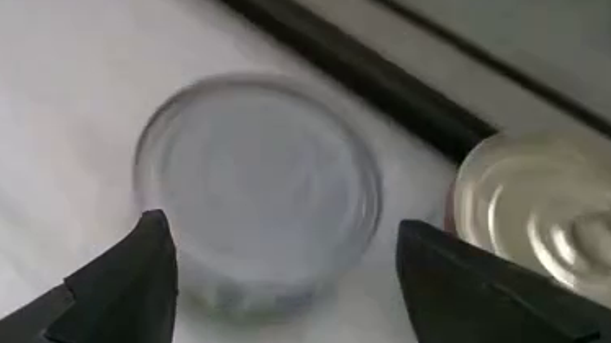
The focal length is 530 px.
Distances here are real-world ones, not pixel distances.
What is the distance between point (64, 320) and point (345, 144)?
147 millimetres

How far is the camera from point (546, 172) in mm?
205

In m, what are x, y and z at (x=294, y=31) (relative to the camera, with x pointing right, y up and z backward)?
(-0.006, 0.071, -0.268)

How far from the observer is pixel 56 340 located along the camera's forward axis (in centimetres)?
5.8

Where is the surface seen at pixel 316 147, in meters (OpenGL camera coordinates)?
(0.003, 0.009, -0.196)

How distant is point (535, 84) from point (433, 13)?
38.2 centimetres

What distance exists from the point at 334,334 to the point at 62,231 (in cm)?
10.7

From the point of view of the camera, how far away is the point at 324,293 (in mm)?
204

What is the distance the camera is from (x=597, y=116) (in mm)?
1684

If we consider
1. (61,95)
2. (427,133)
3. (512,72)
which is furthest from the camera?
(512,72)

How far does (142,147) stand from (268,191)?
45mm

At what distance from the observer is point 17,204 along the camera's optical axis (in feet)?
0.63

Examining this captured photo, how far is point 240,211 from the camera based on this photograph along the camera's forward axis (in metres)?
0.17

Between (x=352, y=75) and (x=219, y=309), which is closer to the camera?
(x=219, y=309)

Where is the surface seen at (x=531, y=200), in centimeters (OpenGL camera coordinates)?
(7.7, -1.0, -19.6)

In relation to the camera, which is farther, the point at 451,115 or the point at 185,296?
the point at 451,115

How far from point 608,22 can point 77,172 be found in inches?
87.21

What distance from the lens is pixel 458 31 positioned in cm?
175.9

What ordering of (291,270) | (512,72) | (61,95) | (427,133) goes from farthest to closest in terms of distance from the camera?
(512,72) > (427,133) > (61,95) > (291,270)

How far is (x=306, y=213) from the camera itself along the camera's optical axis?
182 mm

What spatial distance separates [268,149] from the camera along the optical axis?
0.626 ft

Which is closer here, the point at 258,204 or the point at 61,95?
the point at 258,204

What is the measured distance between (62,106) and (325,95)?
0.12 meters
